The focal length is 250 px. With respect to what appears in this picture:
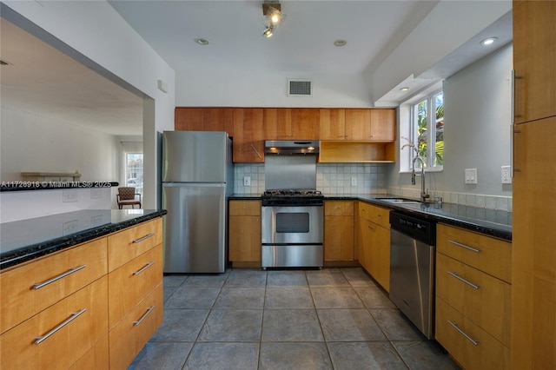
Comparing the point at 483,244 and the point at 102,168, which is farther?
the point at 102,168

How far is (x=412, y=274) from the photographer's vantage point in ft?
5.95

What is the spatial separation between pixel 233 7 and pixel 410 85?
1.95 metres

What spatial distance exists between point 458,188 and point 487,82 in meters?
0.87

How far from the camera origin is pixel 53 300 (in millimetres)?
879

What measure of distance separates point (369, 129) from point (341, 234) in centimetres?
148

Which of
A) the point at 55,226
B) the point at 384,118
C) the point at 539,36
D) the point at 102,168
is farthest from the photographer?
the point at 102,168

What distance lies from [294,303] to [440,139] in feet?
7.45

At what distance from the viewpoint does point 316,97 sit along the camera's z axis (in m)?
3.44

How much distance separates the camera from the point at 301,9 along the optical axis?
2.12 metres

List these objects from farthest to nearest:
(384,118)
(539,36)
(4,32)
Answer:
(384,118) > (4,32) > (539,36)

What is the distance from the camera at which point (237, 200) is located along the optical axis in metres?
3.09

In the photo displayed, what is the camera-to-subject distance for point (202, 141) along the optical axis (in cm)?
291

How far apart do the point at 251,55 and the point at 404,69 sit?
1.68 meters

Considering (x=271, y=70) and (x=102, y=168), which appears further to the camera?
(x=102, y=168)

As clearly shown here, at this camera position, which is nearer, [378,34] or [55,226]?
[55,226]

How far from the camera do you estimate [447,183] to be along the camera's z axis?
2.37m

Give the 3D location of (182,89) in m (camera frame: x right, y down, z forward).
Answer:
(-1.29, -1.29, 3.40)

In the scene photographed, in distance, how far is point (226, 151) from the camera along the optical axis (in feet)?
9.78

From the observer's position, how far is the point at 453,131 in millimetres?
2299

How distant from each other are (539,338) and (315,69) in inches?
127

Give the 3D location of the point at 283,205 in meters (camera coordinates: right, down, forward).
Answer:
(0.07, 0.25, 3.08)

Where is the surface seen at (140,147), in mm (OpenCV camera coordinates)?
(-4534, -1244, 8258)
